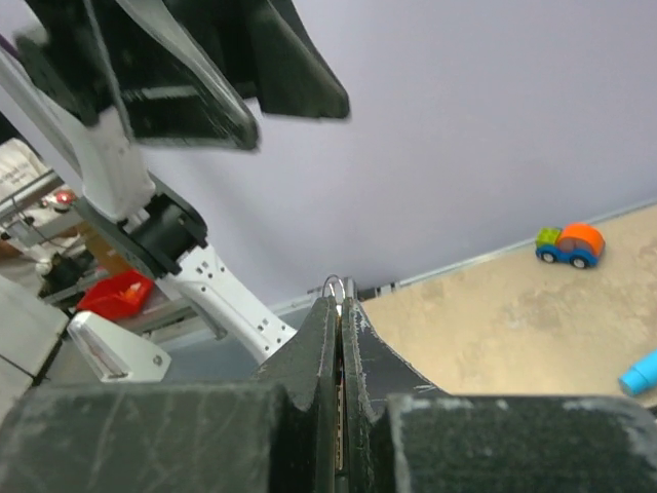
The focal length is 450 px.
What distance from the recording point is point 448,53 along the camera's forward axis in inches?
25.84

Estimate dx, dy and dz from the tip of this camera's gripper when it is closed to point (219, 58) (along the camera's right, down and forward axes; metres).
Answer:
(-0.062, -0.129, 0.093)

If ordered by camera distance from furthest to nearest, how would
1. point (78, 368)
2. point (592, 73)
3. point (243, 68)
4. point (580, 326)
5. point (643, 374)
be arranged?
point (78, 368) > point (592, 73) > point (580, 326) > point (643, 374) > point (243, 68)

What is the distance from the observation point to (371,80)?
68.3 centimetres

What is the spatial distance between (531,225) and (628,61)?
11.90 inches

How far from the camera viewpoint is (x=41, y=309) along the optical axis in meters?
2.925

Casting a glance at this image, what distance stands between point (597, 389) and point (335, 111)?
1.742 ft

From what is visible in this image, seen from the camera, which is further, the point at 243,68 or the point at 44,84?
the point at 44,84

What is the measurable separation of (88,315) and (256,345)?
426 millimetres

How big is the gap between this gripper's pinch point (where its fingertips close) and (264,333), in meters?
0.437

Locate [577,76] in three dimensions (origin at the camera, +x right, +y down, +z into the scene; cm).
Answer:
(38.2, -26.0, 66.8)

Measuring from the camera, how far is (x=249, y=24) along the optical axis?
0.229 metres

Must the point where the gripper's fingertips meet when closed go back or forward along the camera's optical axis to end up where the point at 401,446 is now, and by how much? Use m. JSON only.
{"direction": "back", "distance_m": 0.116}

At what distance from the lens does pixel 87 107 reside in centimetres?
33.7

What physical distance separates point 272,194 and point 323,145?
0.434ft

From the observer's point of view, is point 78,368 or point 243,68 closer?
point 243,68

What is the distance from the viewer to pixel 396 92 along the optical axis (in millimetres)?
693

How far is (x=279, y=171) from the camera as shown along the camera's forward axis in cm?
77.7

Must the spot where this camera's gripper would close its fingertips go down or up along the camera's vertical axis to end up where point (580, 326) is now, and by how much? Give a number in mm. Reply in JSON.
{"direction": "down", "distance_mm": 85}

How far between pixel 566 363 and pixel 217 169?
2.032 ft

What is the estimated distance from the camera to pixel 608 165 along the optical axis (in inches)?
29.49

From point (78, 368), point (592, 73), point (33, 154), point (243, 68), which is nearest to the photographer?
point (243, 68)

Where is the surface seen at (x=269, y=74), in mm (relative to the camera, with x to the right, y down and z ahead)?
(-30, -89, 232)

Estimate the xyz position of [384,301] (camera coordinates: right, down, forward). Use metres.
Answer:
(0.104, 0.102, 0.827)

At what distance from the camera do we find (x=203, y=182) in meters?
0.794

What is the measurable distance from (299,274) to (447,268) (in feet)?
0.964

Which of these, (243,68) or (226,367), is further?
(226,367)
